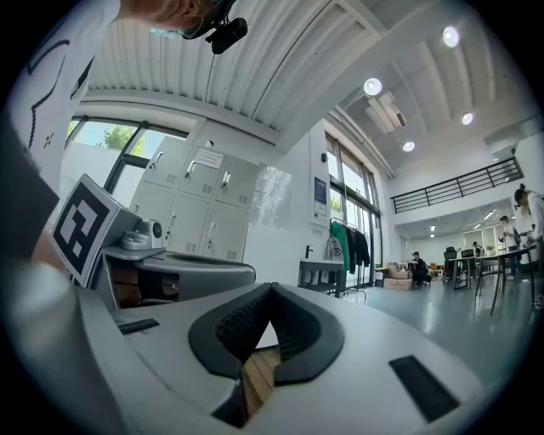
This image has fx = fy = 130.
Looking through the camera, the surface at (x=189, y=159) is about 88cm away.
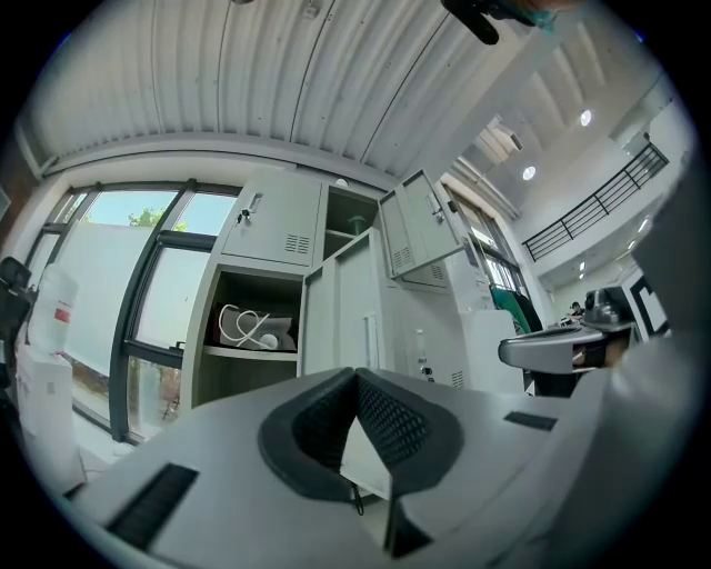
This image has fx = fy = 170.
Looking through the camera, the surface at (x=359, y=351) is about 27cm away.
